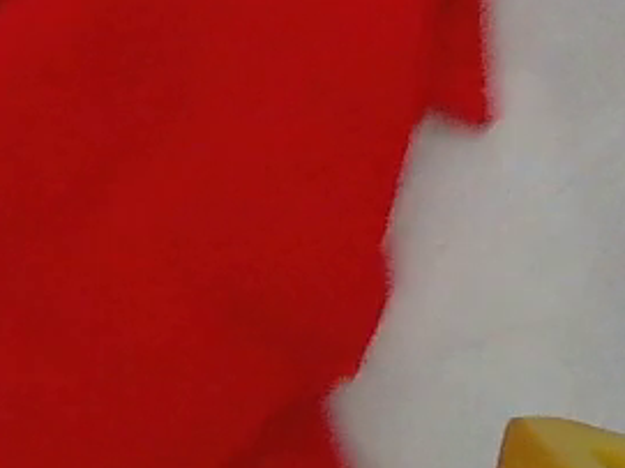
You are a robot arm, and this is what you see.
[request] Could you tell me how far apart the point at (56,296) and the point at (531,429) really are?
a. 101mm b. 215mm
[reply] b. 215mm
[request] Could you tell me how far apart the point at (515,293) and the point at (171,238) really are?
a. 55mm b. 107mm
[reply] b. 107mm
[request] Could you tell me how far apart the point at (197,61) and the point at (224,100) really are, in mm? Roughly is fine.
[reply] 16mm.
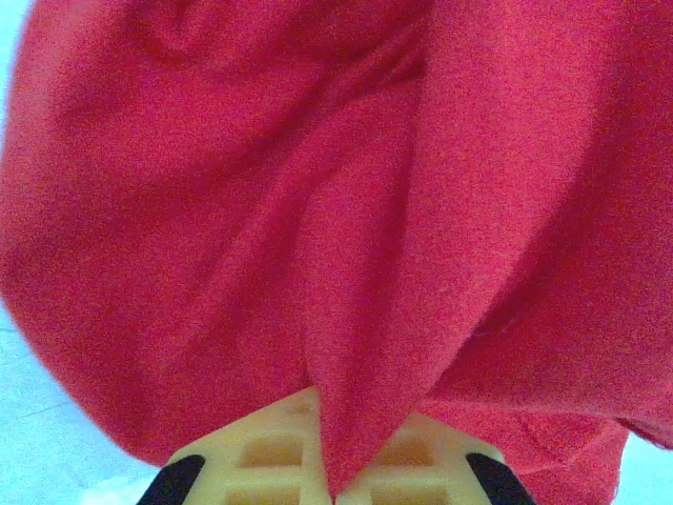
[request] Could you tell me how far apart the point at (323,459) and the point at (308,104) really are?
a. 87mm b. 227mm c. 141mm d. 367mm
[reply] a. 87mm
[request] Could you tell me how far apart the point at (250,109) and the point at (215,341) really are?
a. 295mm b. 64mm c. 138mm
[reply] b. 64mm
[request] Could you tell me how far apart the point at (288,122) and the point at (257,234) really are?
a. 57mm b. 10mm c. 32mm d. 17mm
[reply] c. 32mm
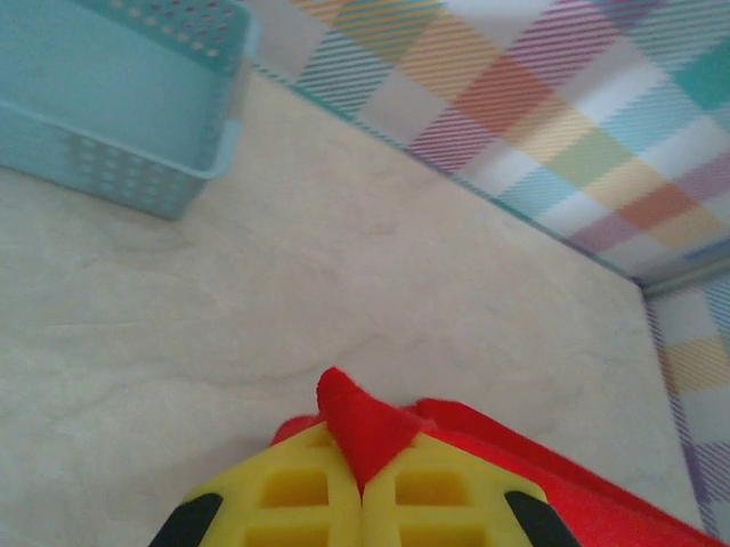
[request] Could you tell me how far apart the point at (411,376) and the point at (176,253) really are?
a. 253mm b. 122mm
[reply] a. 253mm
[request] Could you tell me how far apart the point at (420,217) and the point at (429,46) really are?
a. 133mm b. 195mm c. 91mm
[reply] b. 195mm
[request] Could you tell me how far apart the point at (130,133) and the point at (94,237) really are?
a. 230mm b. 104mm c. 155mm
[reply] b. 104mm
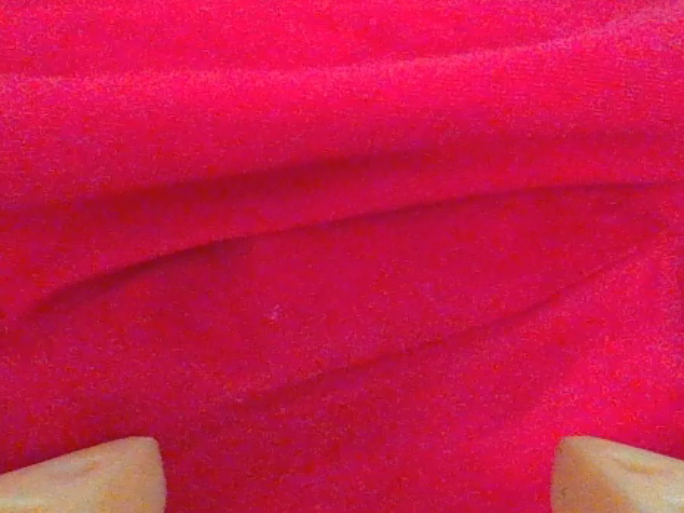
[request] Could you tell me how far apart the point at (309,61) and the point at (489,414) really are?
a. 79mm b. 48mm
[reply] a. 79mm
[request] Could you tell me how far apart the point at (302,102) and the point at (302,339) really are?
a. 21mm b. 86mm c. 42mm
[reply] c. 42mm
[request] Could you tell me how far apart the point at (274,450) and the point at (603,348) really are?
a. 191mm b. 305mm c. 75mm d. 120mm
[reply] c. 75mm
